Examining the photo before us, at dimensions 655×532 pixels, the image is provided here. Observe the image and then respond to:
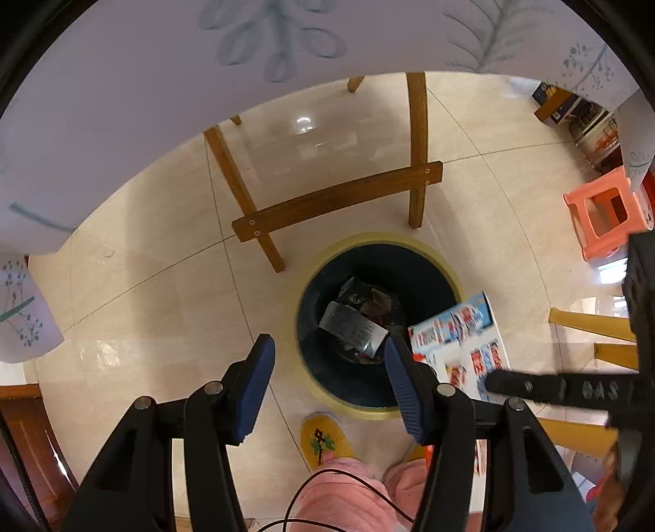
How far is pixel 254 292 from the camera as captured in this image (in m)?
0.557

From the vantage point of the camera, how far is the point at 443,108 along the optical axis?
629 millimetres

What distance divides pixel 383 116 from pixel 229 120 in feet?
1.592

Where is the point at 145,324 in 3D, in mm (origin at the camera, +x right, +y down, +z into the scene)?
(-505, 131, 559)

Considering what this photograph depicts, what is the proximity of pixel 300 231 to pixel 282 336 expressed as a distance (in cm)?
24.2

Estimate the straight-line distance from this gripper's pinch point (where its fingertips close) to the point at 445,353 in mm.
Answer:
102

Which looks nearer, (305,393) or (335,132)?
(305,393)

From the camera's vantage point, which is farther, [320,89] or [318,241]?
[320,89]

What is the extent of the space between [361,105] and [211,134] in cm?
54.4

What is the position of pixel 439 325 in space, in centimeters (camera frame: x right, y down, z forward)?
(8.8, 3.8, 18.2)

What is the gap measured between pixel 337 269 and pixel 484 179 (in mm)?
546

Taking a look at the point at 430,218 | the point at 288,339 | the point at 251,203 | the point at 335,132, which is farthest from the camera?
the point at 335,132

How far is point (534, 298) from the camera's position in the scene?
1.670ft

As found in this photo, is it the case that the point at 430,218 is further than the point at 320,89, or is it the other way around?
the point at 320,89

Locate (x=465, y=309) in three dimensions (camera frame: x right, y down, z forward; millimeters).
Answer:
(112, 26, 181)

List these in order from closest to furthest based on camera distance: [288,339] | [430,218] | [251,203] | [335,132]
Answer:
[288,339] < [251,203] < [430,218] < [335,132]

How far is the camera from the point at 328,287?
0.413 meters

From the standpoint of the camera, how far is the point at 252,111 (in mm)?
658

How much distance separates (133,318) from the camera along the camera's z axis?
564 millimetres

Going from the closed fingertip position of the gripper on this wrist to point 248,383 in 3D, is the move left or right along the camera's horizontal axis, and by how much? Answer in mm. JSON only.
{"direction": "left", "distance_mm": 28}

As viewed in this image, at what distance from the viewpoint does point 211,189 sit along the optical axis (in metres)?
0.614

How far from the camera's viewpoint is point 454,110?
2.054 ft

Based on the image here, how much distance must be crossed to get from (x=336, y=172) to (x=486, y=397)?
0.583m

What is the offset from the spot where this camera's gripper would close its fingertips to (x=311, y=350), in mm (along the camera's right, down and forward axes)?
(-22, 73, 230)

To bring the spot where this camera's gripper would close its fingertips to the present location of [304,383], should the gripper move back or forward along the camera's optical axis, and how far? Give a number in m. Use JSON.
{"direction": "forward", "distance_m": 0.152}

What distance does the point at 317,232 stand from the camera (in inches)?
22.52

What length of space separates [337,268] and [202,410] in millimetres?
316
